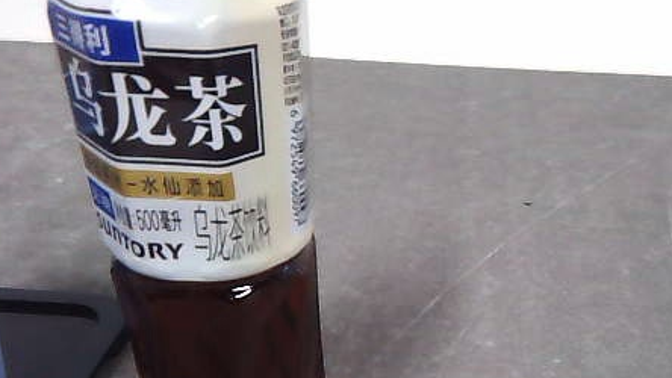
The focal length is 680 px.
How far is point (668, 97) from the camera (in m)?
0.633
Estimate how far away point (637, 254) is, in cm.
40.1
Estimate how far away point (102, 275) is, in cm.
35.2
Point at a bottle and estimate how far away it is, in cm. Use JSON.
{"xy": [180, 29], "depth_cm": 15.1}
